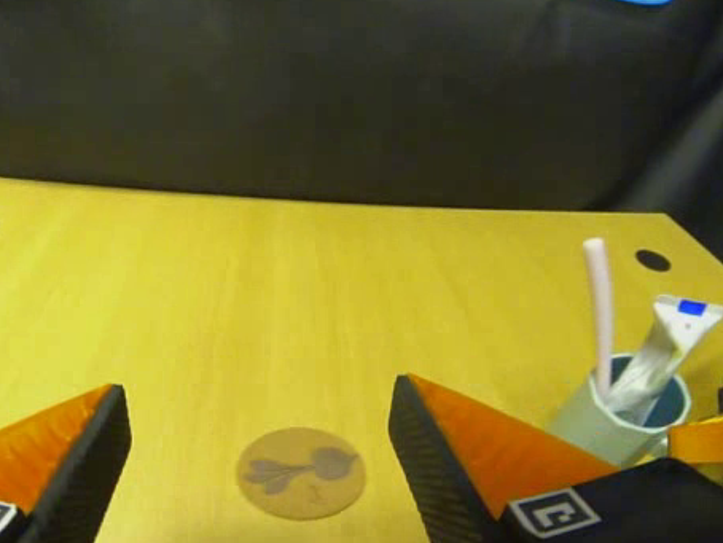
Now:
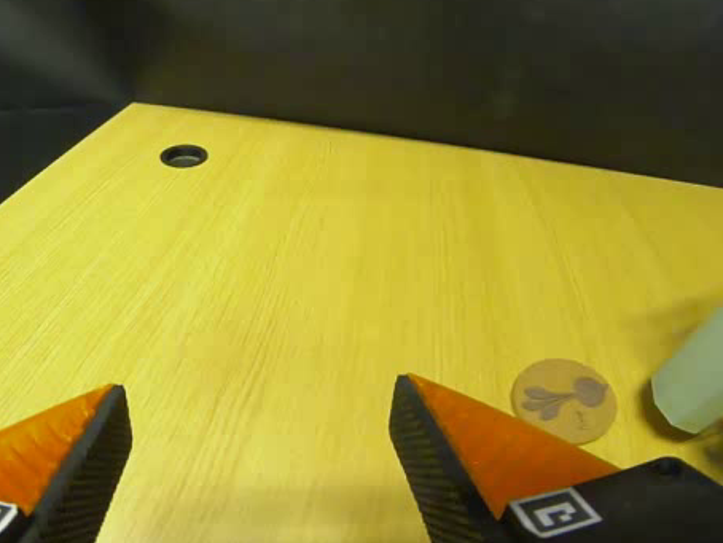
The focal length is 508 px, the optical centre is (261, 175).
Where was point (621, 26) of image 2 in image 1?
[416, 55]
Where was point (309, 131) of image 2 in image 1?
[101, 192]
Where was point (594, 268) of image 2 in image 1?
[384, 318]
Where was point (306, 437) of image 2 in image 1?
hidden
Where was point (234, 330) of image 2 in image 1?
out of view
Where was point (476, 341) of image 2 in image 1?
[222, 409]
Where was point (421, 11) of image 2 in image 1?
[190, 65]
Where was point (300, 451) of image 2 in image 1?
hidden
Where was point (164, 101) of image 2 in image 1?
out of view
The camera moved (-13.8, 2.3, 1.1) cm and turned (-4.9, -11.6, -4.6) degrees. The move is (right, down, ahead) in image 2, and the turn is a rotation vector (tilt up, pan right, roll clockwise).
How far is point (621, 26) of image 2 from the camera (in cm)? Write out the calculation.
In image 1: (416, 55)
Lens distortion: too large to triangulate
Depth ≈ 48.7 cm
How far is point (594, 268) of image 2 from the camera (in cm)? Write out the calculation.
In image 1: (384, 318)
Lens distortion: too large to triangulate
Depth ≈ 42.6 cm
